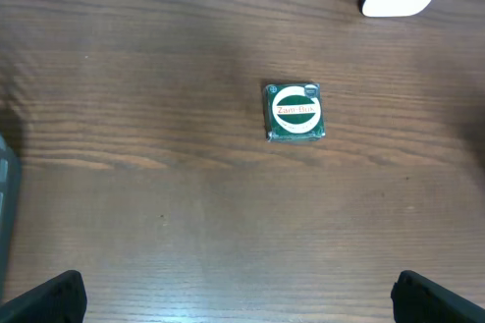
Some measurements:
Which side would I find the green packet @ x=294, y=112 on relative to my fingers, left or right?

right

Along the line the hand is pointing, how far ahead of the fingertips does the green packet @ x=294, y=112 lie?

Around 0.286 m to go.

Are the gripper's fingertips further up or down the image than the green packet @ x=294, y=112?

The gripper's fingertips are further down in the image.

